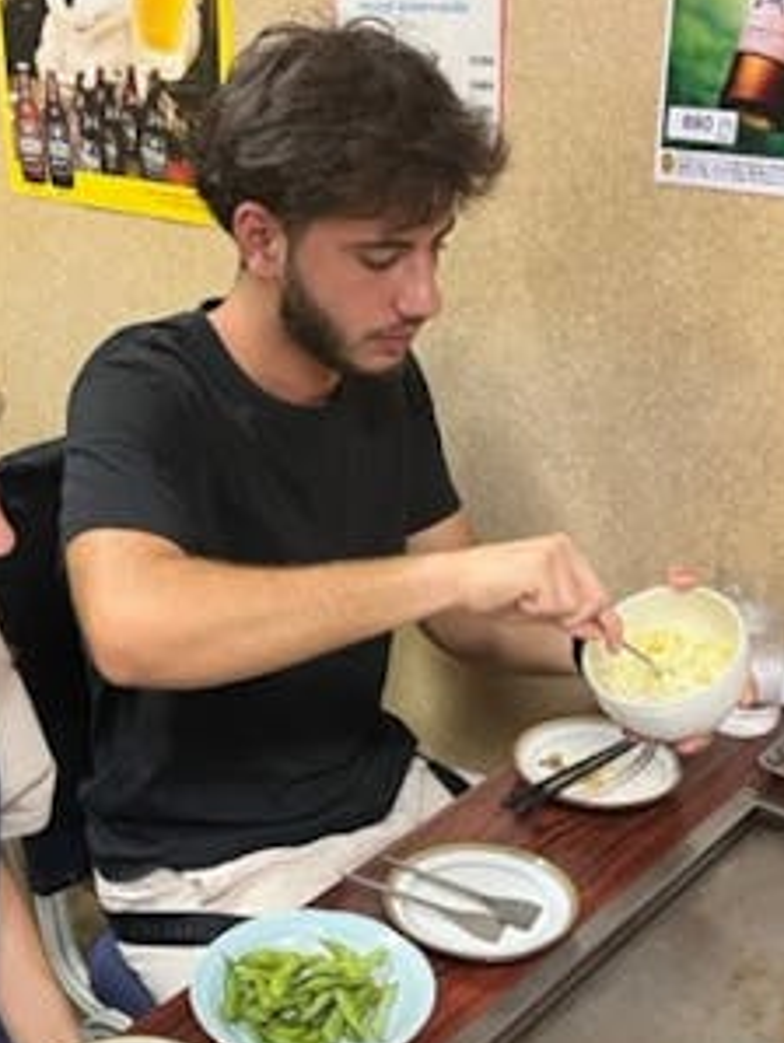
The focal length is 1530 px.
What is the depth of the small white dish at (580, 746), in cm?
133.9
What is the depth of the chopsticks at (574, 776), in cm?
130.6
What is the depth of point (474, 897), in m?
1.159
